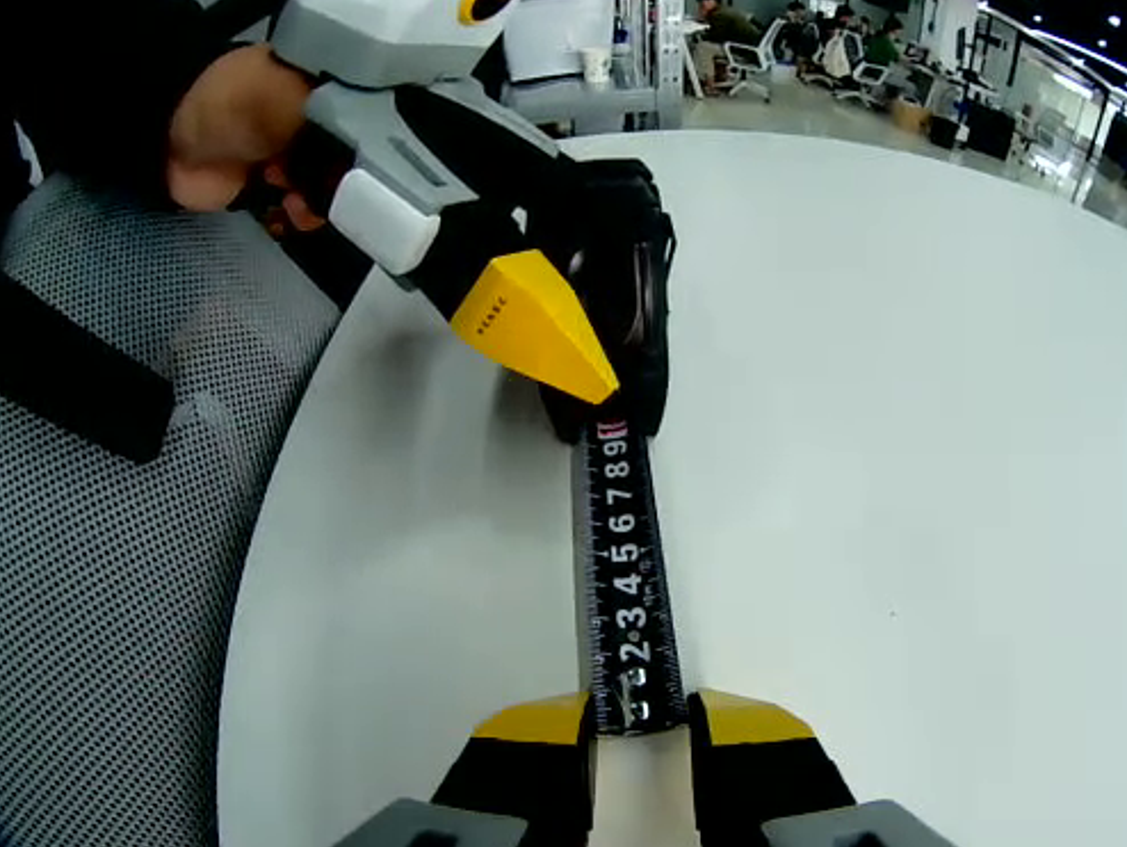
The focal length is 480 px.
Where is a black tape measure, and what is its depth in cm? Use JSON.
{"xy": [639, 699], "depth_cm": 11.0}
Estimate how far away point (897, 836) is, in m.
0.046
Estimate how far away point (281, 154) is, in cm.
10.2
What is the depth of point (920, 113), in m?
2.709
